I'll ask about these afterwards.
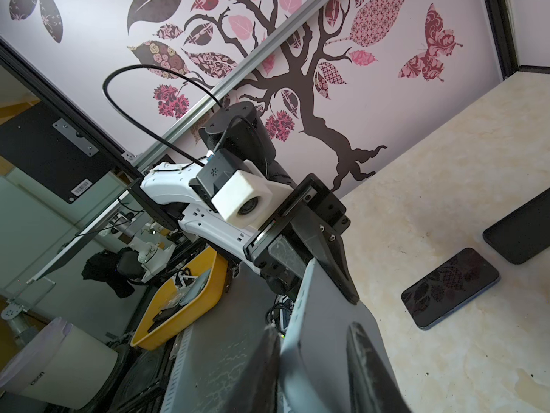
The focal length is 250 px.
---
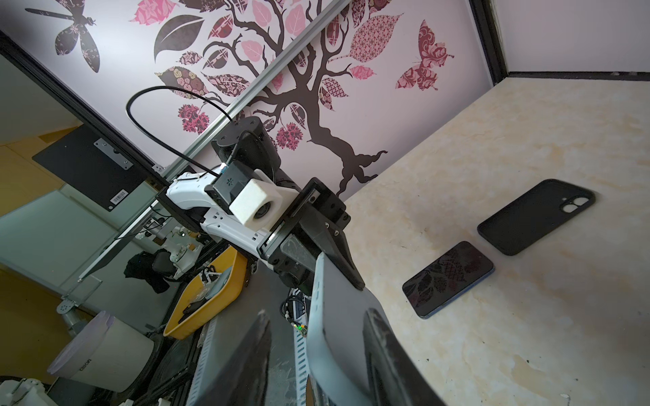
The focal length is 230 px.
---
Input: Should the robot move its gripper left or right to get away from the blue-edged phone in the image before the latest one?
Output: left
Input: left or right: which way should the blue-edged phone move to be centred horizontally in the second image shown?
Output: left
